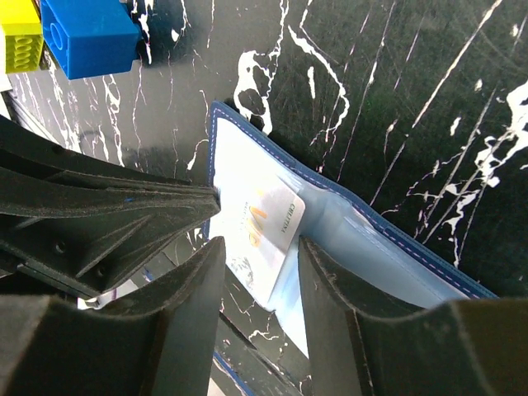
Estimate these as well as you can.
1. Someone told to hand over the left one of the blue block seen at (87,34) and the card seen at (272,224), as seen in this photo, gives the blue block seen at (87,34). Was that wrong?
No
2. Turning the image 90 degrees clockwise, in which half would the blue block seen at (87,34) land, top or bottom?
Top
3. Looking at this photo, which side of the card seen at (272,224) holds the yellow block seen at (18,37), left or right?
Left
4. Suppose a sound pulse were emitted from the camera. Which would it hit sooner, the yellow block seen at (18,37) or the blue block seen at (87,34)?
The blue block
